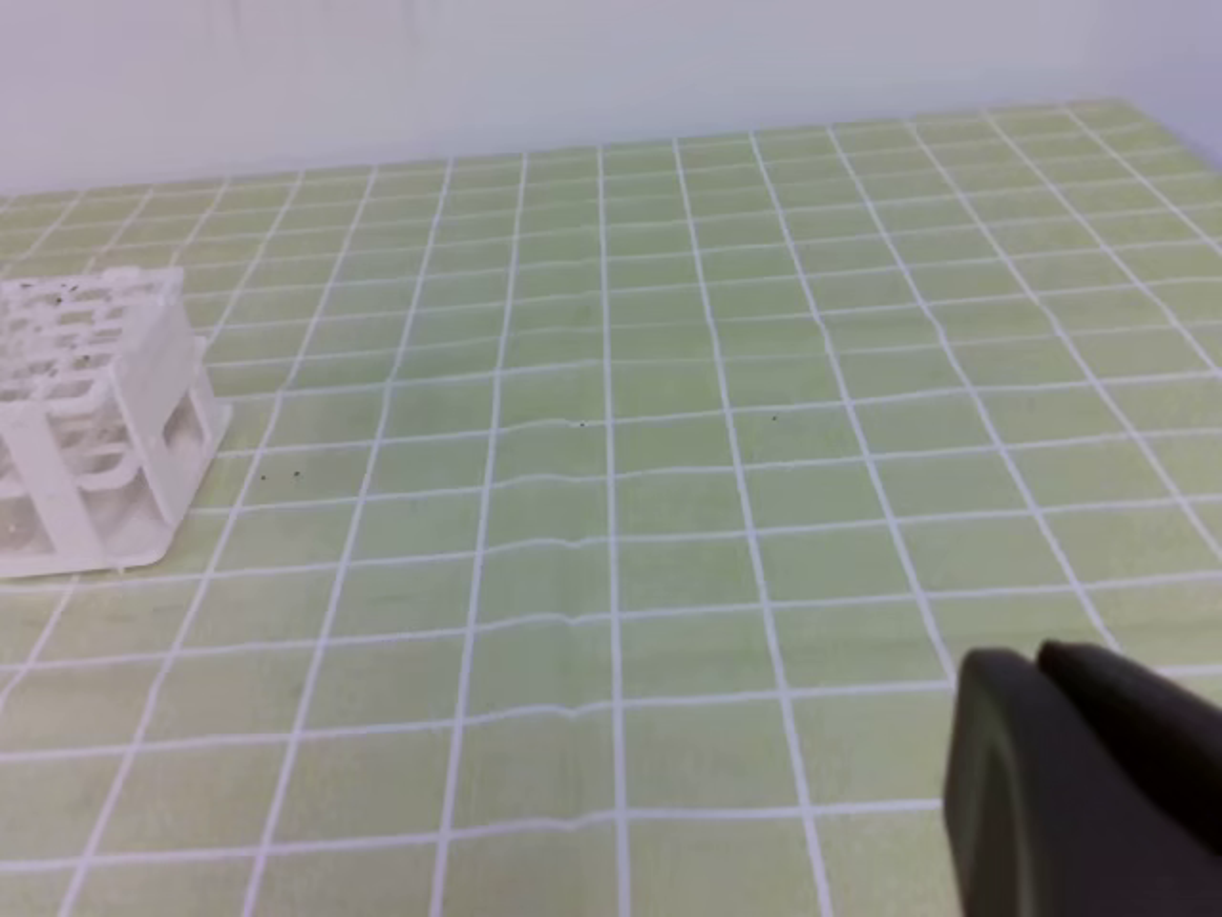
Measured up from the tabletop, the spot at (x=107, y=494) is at 2.8 centimetres.
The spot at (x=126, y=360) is 6.6 centimetres above the tabletop.
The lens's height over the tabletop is 24.2 centimetres.
